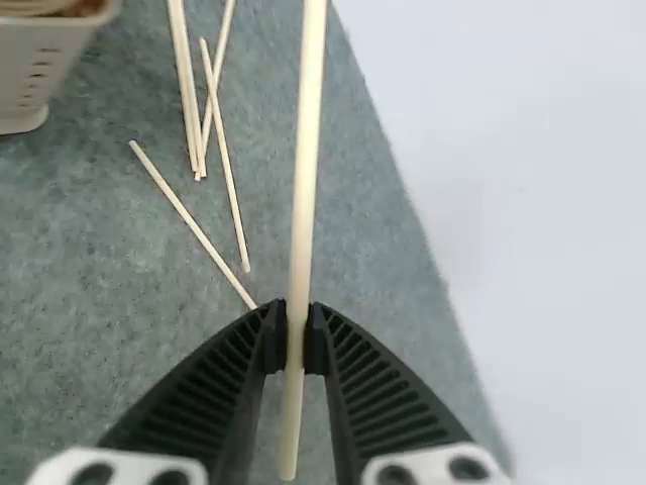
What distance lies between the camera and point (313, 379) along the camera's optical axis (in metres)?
0.45

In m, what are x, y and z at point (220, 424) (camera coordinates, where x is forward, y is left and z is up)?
(0.087, 0.019, -0.035)

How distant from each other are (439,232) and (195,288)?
0.34 meters

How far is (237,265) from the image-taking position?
16.11 inches

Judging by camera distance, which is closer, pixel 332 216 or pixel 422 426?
pixel 422 426

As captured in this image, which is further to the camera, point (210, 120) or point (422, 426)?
point (210, 120)

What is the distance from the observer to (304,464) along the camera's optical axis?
1.445 ft

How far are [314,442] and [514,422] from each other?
32.8 centimetres

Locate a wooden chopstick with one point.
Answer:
[305,152]

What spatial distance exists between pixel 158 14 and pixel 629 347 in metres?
0.57

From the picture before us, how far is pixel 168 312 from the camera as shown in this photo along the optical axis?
1.185 ft

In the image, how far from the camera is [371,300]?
526 mm

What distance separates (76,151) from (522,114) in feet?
1.38

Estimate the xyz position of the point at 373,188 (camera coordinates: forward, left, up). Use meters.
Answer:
(0.552, -0.066, 0.061)

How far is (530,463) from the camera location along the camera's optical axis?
25.01 inches

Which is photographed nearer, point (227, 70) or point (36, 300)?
point (36, 300)

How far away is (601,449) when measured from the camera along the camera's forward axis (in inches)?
22.14

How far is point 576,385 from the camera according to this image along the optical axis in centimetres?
55.2
